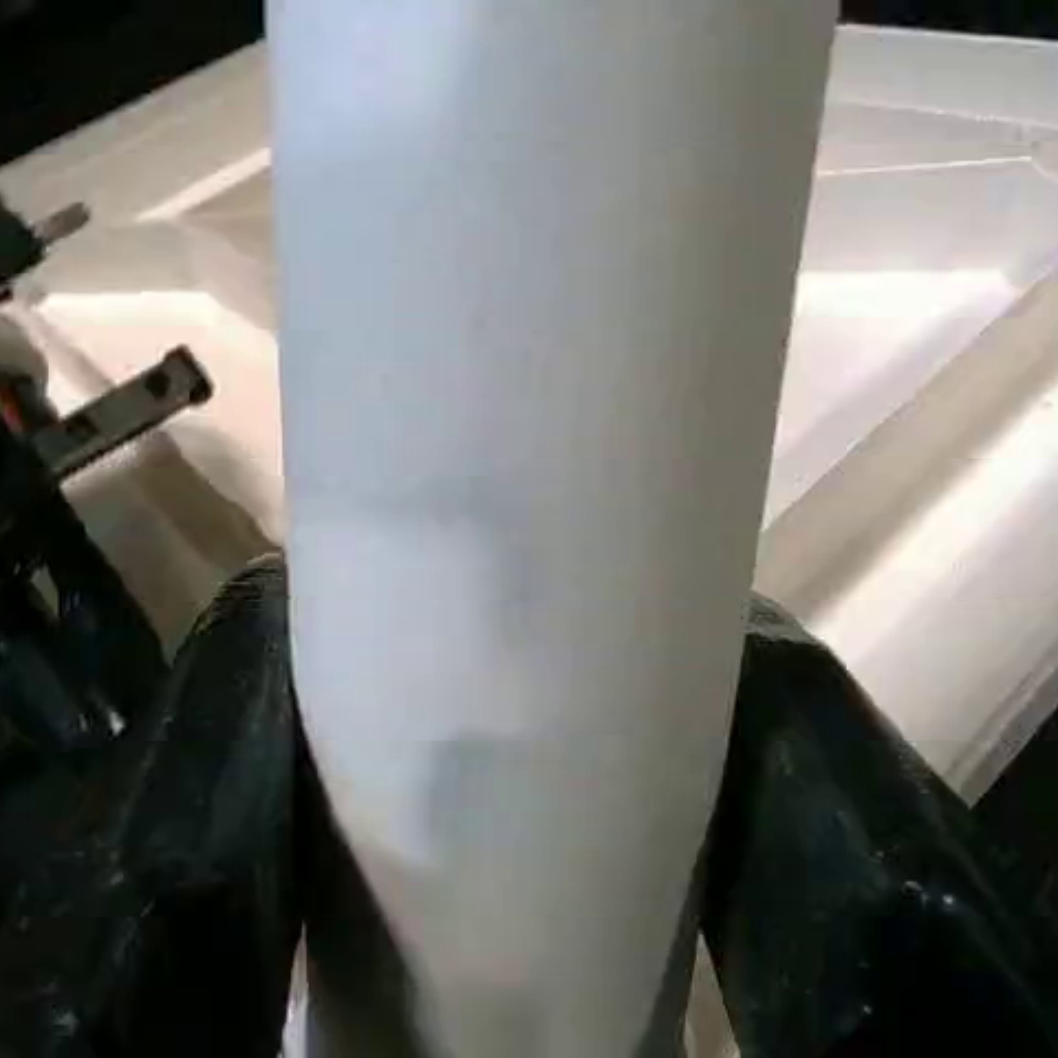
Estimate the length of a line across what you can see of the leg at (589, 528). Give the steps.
Physical span ≈ 3.9 cm
Edges: (287, 528), (759, 528)
Span in the image = 759 − 287 = 472 px
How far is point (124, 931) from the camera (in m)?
0.06
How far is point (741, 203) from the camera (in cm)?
5.9
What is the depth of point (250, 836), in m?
0.07
